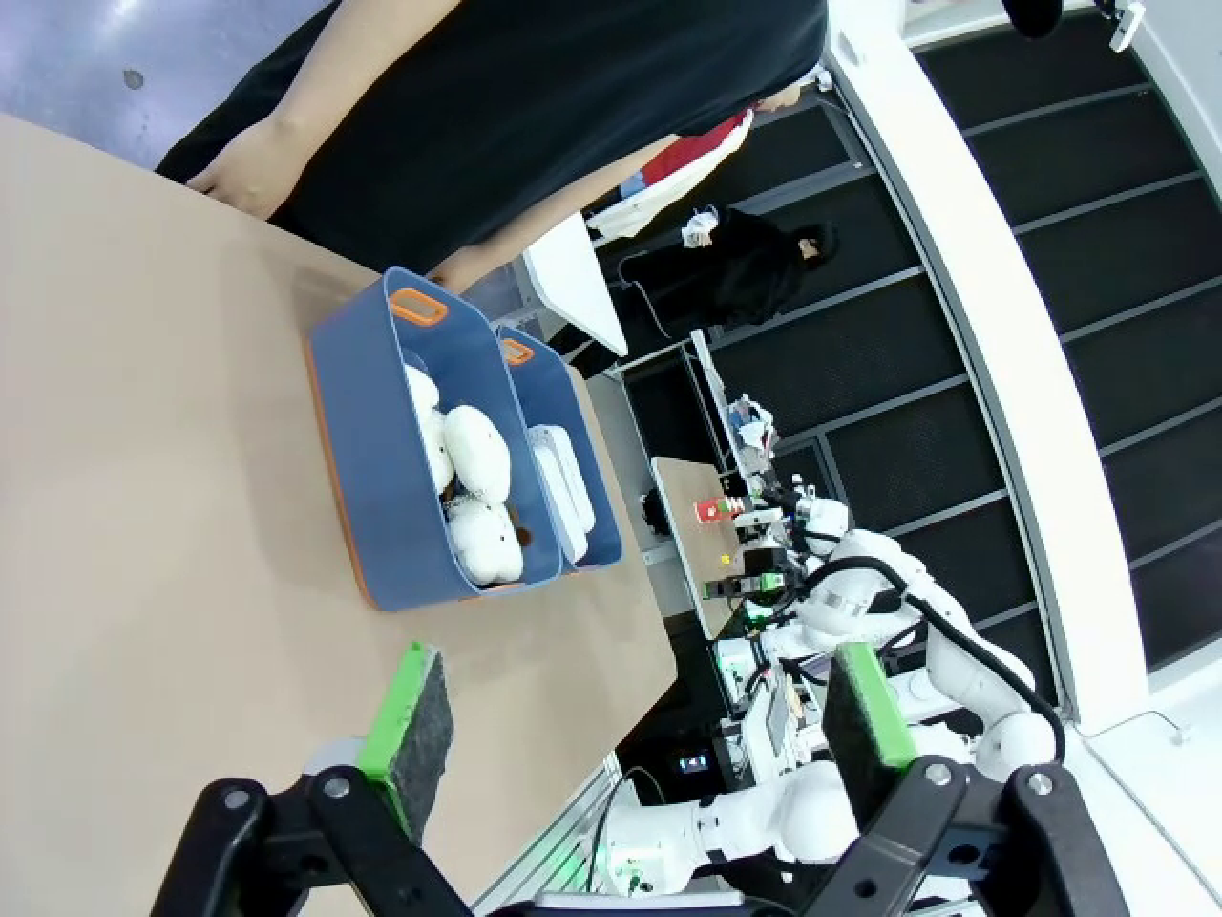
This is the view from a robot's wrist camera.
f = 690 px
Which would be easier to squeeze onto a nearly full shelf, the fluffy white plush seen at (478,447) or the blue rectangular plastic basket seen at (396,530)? The fluffy white plush.
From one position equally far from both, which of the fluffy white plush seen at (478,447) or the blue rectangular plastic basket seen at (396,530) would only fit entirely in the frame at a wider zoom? The blue rectangular plastic basket.
